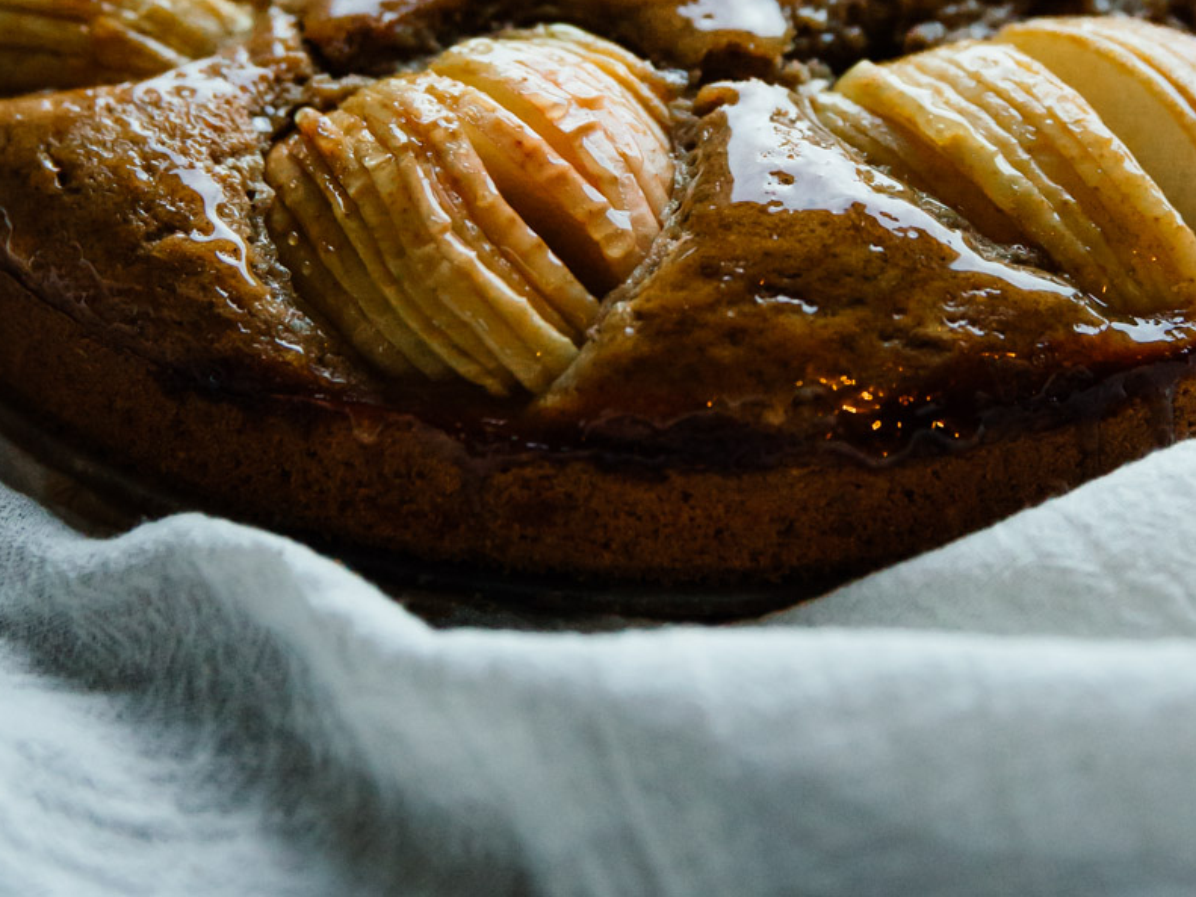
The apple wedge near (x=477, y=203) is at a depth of 17 inches.
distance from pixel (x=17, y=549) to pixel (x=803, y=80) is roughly 5 inches
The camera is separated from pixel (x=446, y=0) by 19 inches.
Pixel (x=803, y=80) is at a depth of 18 inches.
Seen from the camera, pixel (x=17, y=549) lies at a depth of 17 inches.
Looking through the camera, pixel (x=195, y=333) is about 17 inches away.
